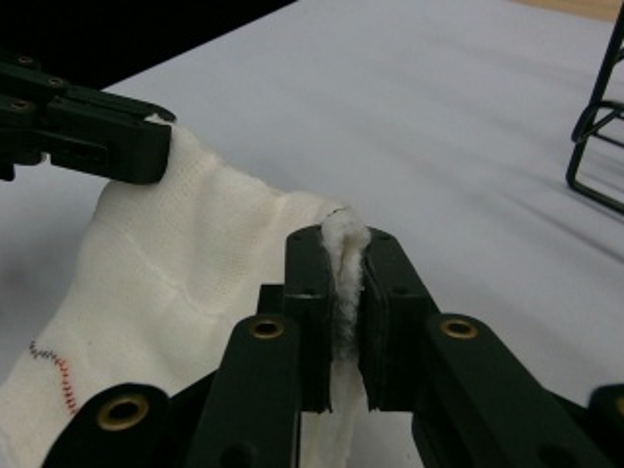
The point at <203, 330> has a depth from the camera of 0.143m.
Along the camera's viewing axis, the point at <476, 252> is 0.198m out.
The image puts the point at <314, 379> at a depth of 0.077m.
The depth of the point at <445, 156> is 0.246m.
